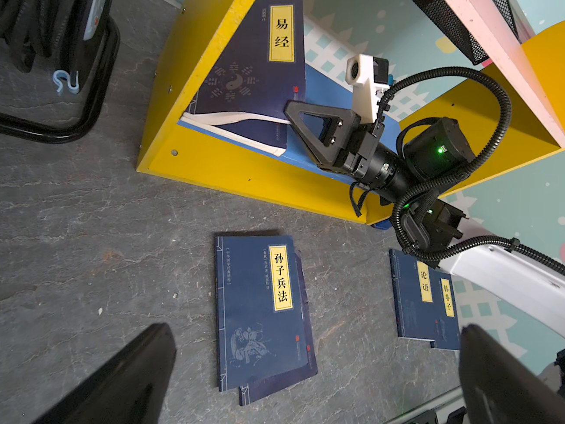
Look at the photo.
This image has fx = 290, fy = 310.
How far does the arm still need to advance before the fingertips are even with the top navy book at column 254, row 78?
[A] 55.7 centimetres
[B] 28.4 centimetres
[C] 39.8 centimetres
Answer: B
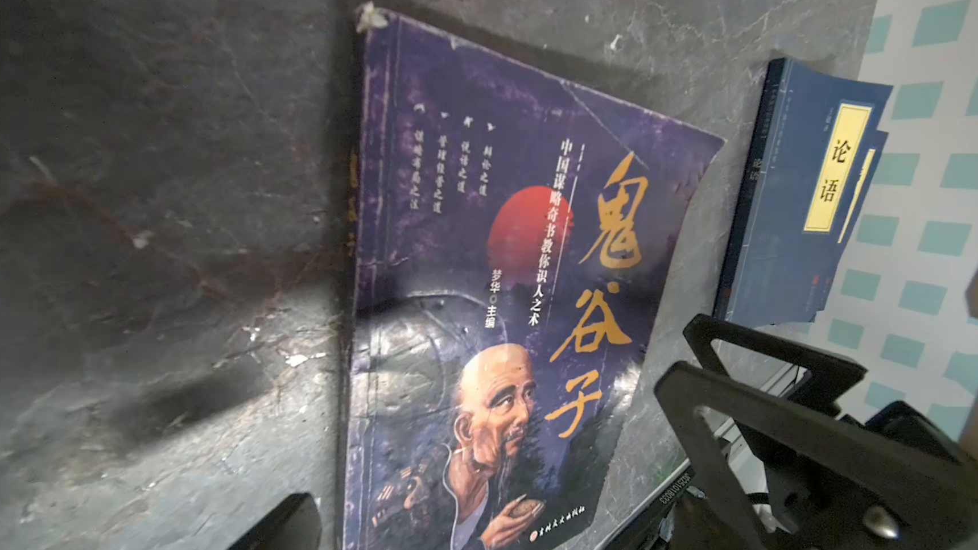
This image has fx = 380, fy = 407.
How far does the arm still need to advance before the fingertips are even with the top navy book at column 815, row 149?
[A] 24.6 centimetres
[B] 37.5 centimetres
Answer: A
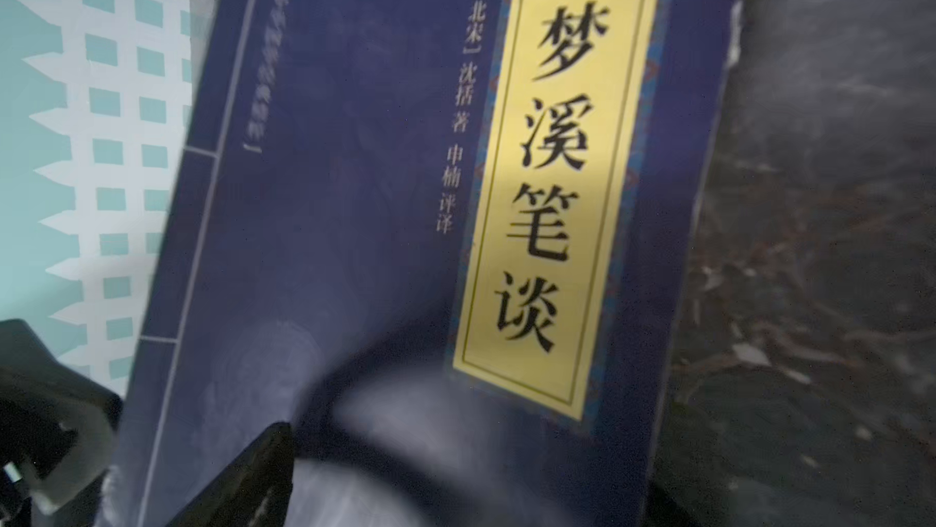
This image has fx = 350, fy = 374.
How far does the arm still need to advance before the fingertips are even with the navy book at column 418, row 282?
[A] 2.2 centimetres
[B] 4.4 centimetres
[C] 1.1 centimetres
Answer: C
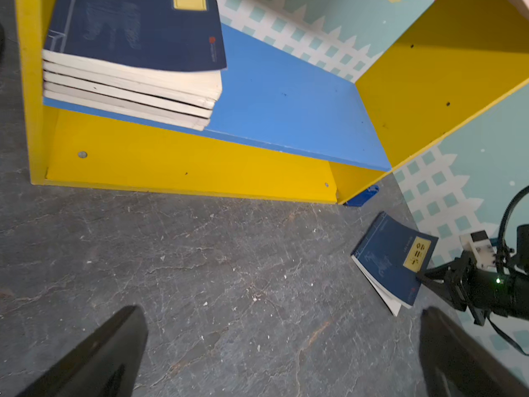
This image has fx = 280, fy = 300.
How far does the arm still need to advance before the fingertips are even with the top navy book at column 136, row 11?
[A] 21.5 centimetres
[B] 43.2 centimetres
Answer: A
